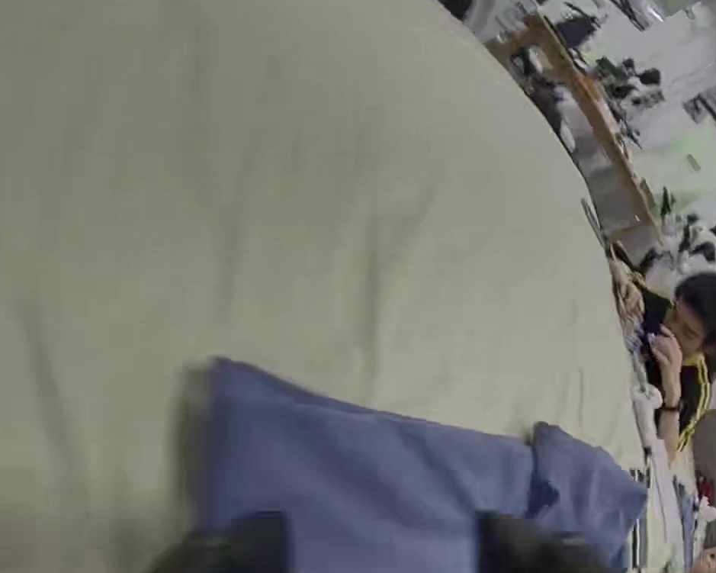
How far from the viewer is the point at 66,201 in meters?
0.146

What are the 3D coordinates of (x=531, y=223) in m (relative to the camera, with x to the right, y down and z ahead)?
(0.243, -0.093, 0.579)

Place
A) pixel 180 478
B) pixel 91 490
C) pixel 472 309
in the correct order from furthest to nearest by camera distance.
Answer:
pixel 472 309
pixel 180 478
pixel 91 490

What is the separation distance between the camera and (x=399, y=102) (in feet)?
1.332

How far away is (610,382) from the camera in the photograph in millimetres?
621

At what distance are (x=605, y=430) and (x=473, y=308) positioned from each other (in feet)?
1.168

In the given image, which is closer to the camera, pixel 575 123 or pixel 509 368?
pixel 509 368

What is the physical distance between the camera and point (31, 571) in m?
0.089

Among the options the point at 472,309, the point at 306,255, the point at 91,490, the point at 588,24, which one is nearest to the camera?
the point at 91,490

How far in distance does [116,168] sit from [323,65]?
21.9cm

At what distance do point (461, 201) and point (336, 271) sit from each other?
0.217 metres

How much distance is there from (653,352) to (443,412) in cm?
85.8

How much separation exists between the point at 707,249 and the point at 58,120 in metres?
4.648

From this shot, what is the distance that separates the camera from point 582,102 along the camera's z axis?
1.592m

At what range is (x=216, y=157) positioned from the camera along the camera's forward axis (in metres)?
0.212

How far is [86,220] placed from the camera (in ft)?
0.492

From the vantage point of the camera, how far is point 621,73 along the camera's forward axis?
3.767 meters

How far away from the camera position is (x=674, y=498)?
74.6 cm

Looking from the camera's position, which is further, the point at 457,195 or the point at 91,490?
the point at 457,195

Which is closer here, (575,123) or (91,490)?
(91,490)

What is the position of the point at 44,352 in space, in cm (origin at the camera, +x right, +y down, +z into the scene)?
(-10.7, 2.0, 12.2)

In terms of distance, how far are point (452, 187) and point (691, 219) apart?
14.903ft

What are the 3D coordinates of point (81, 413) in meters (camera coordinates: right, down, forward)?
(-0.095, 0.041, 0.125)
